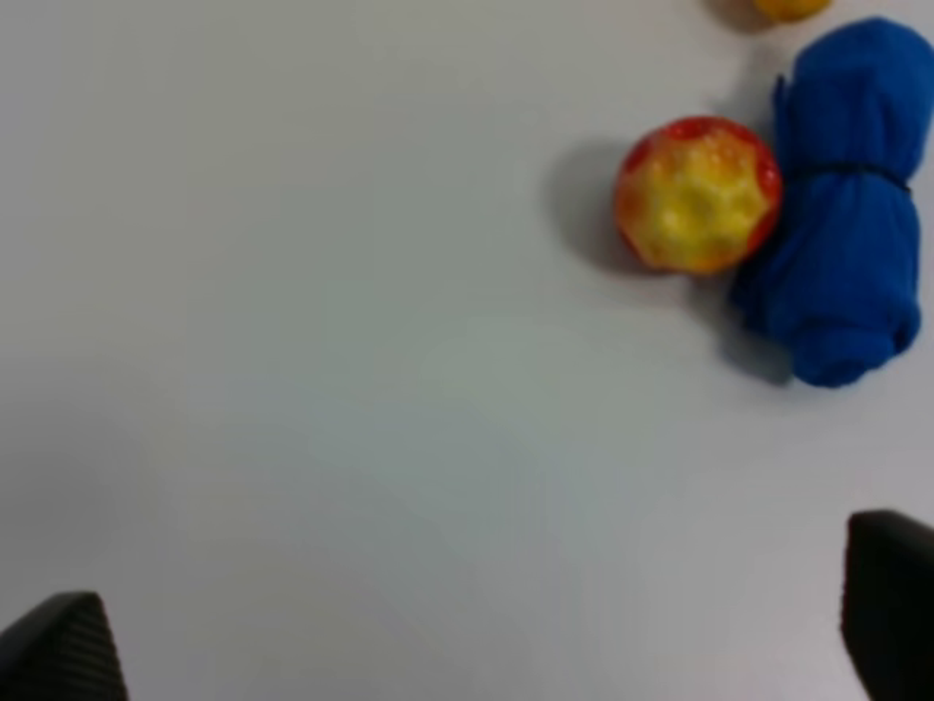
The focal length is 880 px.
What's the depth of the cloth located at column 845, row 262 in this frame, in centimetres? 36.5 centimetres
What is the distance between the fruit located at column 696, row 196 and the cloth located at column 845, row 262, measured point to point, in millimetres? 68 millimetres
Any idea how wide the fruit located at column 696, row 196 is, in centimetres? 6.7 centimetres
